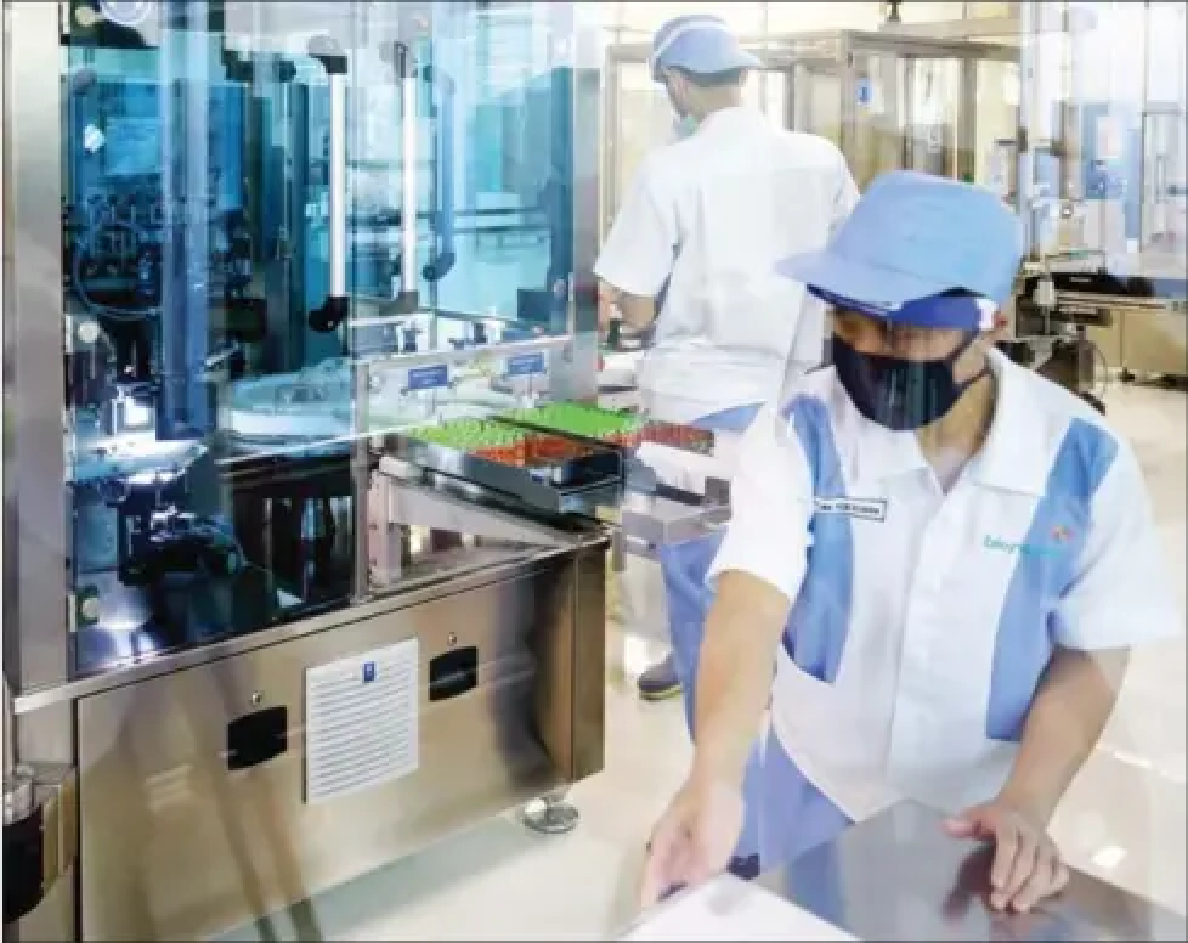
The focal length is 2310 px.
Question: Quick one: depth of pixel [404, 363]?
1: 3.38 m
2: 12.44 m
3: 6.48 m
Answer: 1

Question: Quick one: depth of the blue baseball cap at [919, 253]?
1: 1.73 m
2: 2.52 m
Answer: 2

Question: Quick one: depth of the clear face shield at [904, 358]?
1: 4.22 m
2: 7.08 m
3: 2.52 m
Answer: 3

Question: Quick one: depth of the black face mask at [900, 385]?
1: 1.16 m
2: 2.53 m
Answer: 2

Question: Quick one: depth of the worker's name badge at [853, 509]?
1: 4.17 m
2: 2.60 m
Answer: 2

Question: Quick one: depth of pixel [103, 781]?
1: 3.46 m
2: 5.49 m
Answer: 1

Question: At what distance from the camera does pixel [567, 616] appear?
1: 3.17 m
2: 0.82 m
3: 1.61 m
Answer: 1

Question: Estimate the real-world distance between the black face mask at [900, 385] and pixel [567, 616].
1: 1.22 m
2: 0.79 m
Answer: 2

